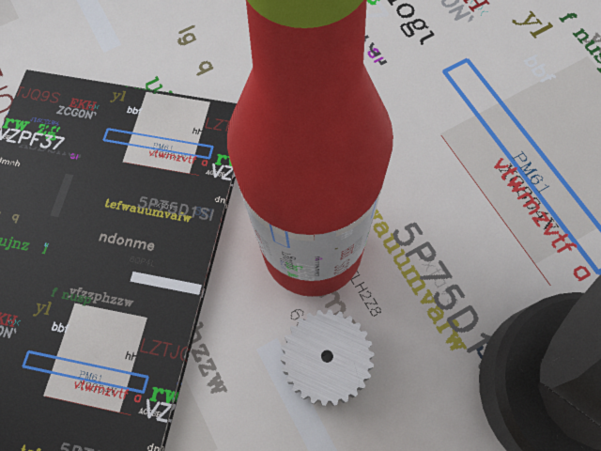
Is the surface at (323, 227) nearer to the camera than the surface at (537, 325), or the other way round?
a) the surface at (537, 325)
b) the surface at (323, 227)
Answer: b) the surface at (323, 227)
Is the gear @ (328, 342) further back in the scene than the surface at (471, 162)?
a) Yes
b) No
Answer: b) No
which of the surface at (337, 259) and the surface at (173, 381) does the camera see from farther away
a) the surface at (173, 381)
b) the surface at (337, 259)
Answer: a) the surface at (173, 381)
How far does the surface at (574, 160) lie from the point of view of this shot?
a) 34 cm
b) 61 cm
Answer: a) 34 cm
Where along the depth axis is the surface at (182, 295), counting from the camera?
a) 31 cm
b) 44 cm
Answer: a) 31 cm
What's the as-the-crow-flies distance from the surface at (323, 227) to the gear @ (328, 342)?
a) 10 cm
b) 5 cm
Answer: a) 10 cm
